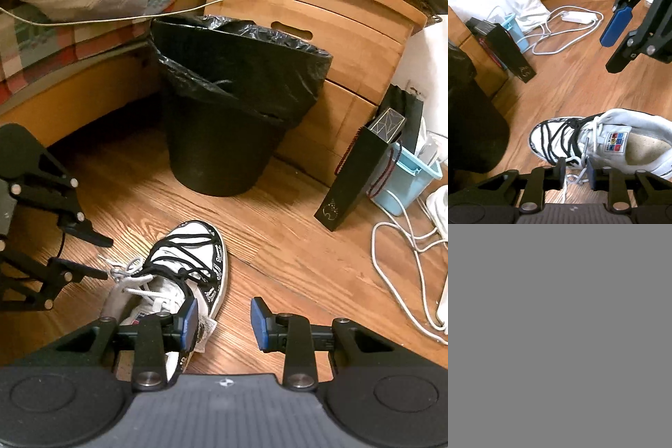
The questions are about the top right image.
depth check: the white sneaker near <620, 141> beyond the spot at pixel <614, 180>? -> Yep.
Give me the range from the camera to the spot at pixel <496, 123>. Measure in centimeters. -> The depth is 36.6 cm.
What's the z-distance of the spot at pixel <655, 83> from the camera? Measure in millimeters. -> About 311 mm.
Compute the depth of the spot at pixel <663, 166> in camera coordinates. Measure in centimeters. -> That's 14.7 cm.
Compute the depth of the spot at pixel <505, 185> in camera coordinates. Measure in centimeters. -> The depth is 7.5 cm.
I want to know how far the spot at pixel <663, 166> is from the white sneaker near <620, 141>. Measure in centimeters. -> 6.9 cm
